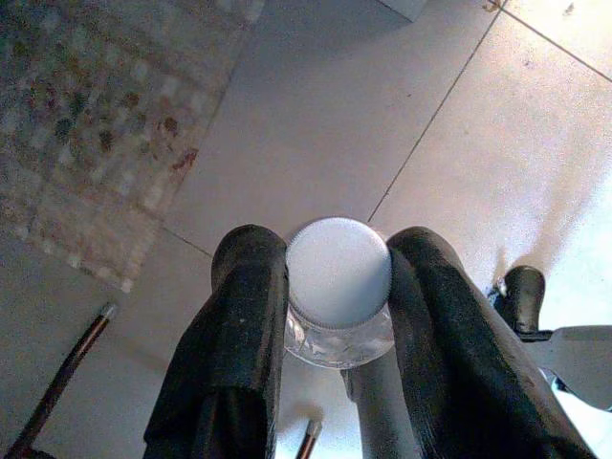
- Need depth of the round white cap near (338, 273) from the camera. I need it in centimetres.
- ~9.5 cm.
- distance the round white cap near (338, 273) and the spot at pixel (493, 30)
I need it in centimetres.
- ~65.6 cm.
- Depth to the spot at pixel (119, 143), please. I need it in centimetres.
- ~64.3 cm.
